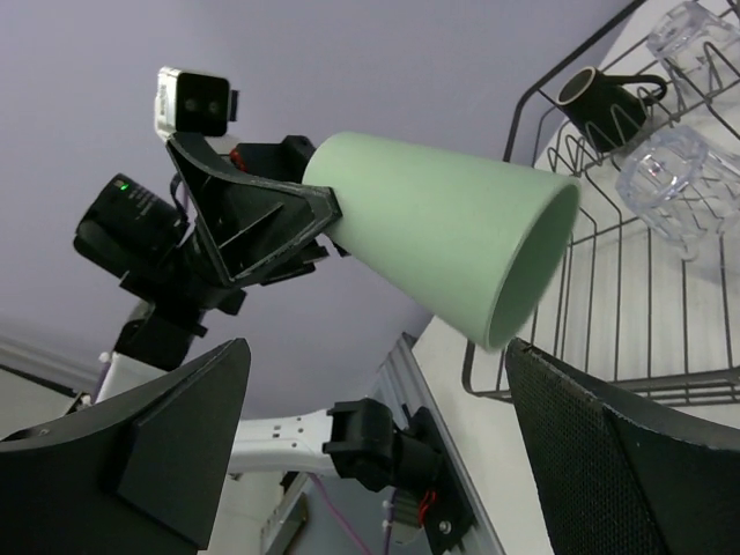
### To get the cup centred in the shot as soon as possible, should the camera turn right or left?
right

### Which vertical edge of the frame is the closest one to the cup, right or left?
right

